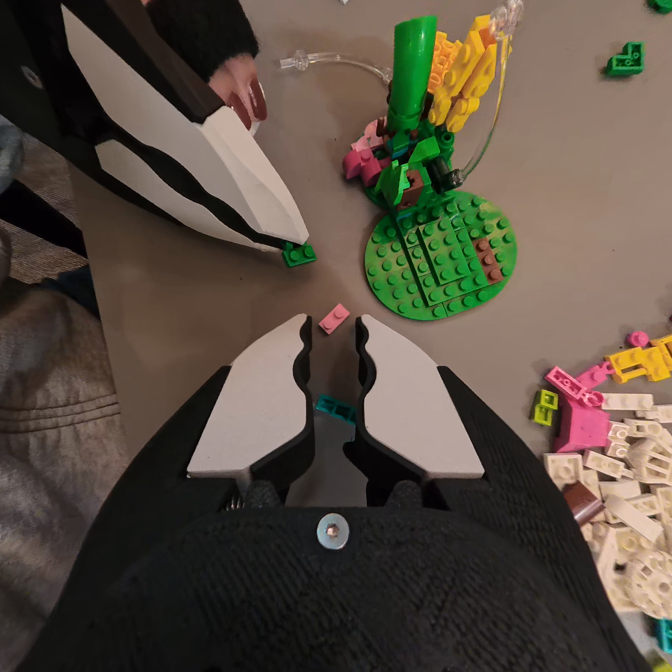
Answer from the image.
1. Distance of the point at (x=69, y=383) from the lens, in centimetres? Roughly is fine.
It's 19 cm away.
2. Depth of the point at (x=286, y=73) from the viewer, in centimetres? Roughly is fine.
The point at (x=286, y=73) sits about 16 cm away.
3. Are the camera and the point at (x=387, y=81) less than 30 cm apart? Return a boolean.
True
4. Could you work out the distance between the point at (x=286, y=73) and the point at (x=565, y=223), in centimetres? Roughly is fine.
The distance is about 18 cm.
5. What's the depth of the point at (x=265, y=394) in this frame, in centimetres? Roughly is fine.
The point at (x=265, y=394) sits about 8 cm away.
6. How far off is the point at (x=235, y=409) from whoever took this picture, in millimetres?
Roughly 79 mm.
